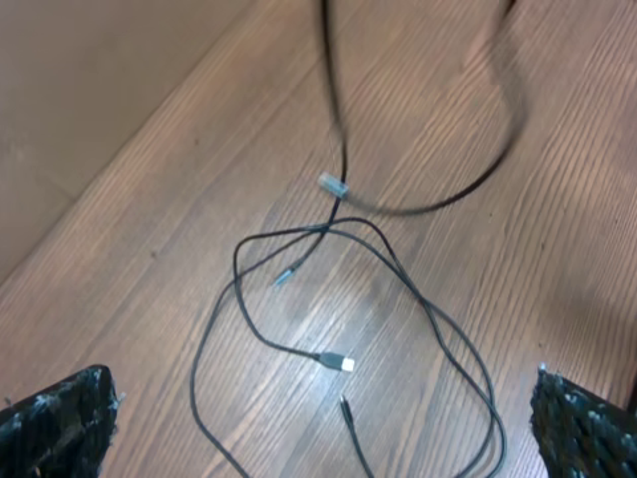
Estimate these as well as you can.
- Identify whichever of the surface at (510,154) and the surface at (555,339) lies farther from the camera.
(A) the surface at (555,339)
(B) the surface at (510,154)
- B
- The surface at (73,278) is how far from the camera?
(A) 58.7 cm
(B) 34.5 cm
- A
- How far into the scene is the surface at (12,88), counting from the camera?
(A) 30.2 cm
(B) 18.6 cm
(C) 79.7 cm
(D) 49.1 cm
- D
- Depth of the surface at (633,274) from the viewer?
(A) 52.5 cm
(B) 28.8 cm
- A
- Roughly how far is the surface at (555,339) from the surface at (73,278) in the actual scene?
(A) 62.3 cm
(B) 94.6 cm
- A
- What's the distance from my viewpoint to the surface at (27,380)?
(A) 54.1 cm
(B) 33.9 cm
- A
